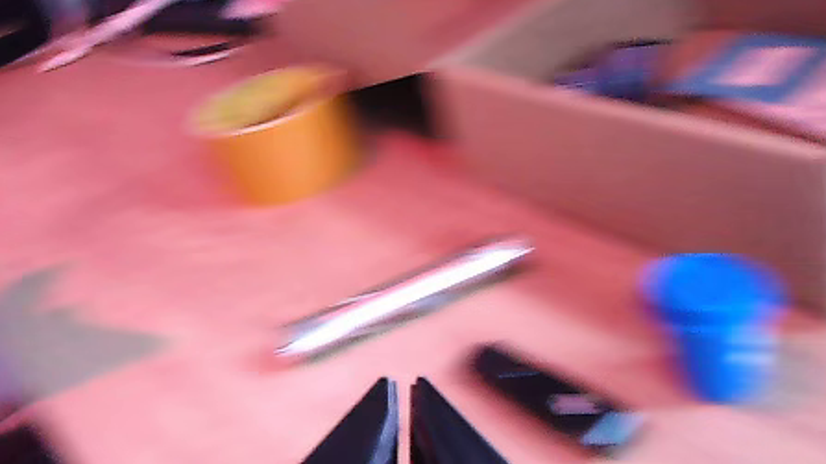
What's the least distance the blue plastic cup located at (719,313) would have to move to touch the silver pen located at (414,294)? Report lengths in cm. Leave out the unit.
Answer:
8.8
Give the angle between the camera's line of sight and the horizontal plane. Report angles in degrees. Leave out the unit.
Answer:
33
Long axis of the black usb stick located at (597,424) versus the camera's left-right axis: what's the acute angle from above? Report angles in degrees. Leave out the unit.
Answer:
47
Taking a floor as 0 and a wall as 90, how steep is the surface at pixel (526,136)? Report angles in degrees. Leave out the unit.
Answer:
88
